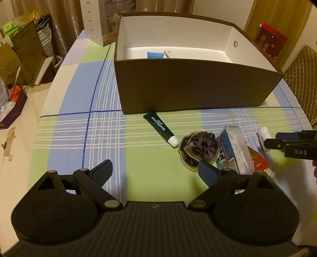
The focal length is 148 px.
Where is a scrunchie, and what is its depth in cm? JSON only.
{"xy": [199, 147], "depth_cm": 20.9}
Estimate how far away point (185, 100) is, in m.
0.258
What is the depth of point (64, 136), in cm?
23.7
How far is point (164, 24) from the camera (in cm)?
33.5
